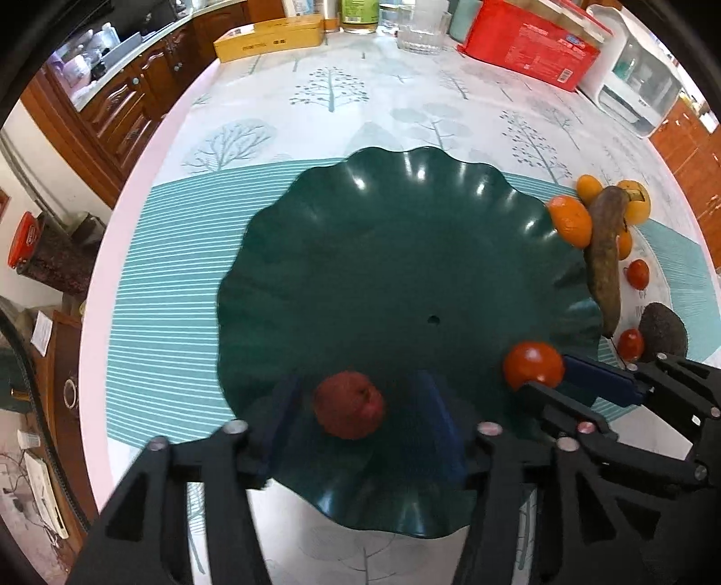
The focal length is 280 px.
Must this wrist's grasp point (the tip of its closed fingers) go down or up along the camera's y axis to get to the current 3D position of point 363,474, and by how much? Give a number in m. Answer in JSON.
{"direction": "down", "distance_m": 0.051}

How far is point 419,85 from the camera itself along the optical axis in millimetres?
251

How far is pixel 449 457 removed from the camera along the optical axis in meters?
0.073

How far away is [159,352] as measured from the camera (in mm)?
153

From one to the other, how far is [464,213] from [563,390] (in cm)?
13.7

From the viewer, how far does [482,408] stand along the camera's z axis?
140 mm

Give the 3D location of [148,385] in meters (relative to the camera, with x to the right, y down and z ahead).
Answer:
(-0.145, 0.056, 0.145)

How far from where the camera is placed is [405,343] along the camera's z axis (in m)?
0.152

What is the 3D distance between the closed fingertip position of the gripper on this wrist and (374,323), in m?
0.035

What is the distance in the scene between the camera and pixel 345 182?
169mm

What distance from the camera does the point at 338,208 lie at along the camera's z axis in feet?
0.555

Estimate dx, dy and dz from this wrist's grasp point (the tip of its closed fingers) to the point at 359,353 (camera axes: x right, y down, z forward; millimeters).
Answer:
(1, -8, 19)

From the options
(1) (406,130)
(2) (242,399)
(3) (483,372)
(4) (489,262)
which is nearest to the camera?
(2) (242,399)

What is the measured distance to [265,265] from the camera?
15.1 cm

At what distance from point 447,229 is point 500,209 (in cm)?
4.6

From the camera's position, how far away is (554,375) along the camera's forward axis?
121 millimetres

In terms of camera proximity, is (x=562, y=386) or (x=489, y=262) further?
(x=489, y=262)

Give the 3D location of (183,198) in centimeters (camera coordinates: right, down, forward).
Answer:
(-15.2, -9.2, 19.2)

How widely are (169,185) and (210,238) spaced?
0.095 meters

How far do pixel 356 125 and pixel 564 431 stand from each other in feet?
0.892

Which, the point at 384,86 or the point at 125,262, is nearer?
the point at 125,262

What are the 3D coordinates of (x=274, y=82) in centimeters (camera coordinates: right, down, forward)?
(-10.6, -27.9, 25.1)

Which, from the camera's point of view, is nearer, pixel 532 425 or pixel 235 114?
pixel 532 425

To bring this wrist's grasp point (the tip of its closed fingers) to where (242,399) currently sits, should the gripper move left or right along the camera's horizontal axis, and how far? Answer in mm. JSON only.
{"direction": "left", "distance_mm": 57}

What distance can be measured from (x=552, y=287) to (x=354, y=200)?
0.149 meters

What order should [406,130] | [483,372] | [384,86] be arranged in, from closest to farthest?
[483,372]
[406,130]
[384,86]

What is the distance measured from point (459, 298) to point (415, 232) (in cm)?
5.1
